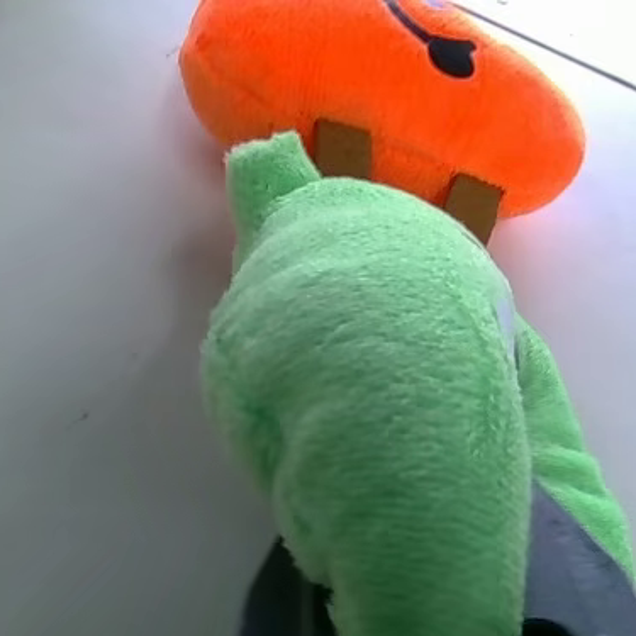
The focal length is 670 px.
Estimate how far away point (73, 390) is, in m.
0.121
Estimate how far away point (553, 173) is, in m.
0.151
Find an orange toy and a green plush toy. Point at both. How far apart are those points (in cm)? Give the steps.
Orange toy: pixel (448, 106), depth ~ 13.5 cm
Green plush toy: pixel (389, 399), depth ~ 6.0 cm
Difference across the image ~ 6.3 cm
Depth difference = 13.5 - 6.0 = 7.5 cm
Straight-line distance = sqrt(difference across the image**2 + depth difference**2) = sqrt(6.3**2 + 7.5**2) = 9.8 cm
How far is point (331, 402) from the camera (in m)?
0.061
